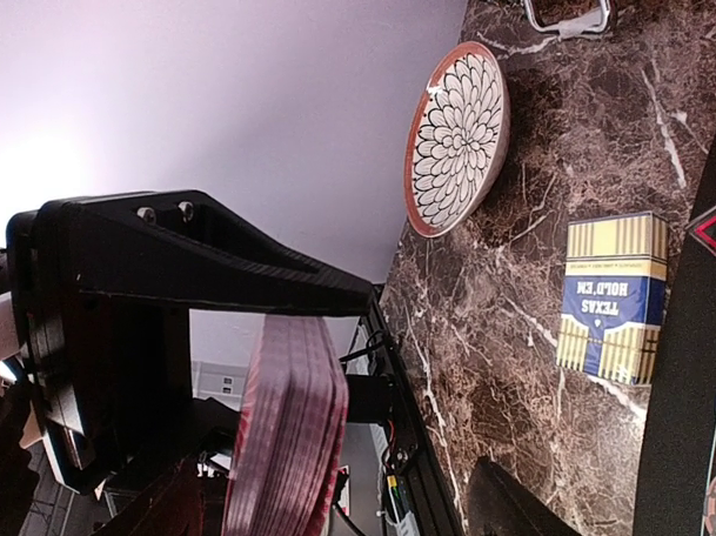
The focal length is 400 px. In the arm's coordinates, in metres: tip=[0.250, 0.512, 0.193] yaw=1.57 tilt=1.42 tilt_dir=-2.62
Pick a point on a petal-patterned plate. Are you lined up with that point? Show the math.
Petal-patterned plate: pixel (457, 143)
Spot straight below the gripper: (685, 443)
Error right in the picture ~ -0.105 m
Error up in the picture ~ 0.339 m
Picture right, in the arm's axes = (cos(yaw), sin(yaw)) = (cos(1.57), sin(1.57)) = (0.001, 1.000)
Picture up, in the arm's axes = (-sin(yaw), cos(yaw)) = (-1.000, 0.001)
Move = error right * picture right + error up * picture up = -0.105 * (0.001, 1.000) + 0.339 * (-1.000, 0.001) = (-0.339, -0.105) m
Goal = tip + move = (0.250, 0.512) + (-0.339, -0.105) = (-0.089, 0.407) m
Length of the move = sqrt((-0.339)**2 + (-0.105)**2) = 0.355 m
Lined up (within 0.02 m)? 0.355 >= 0.02, so no
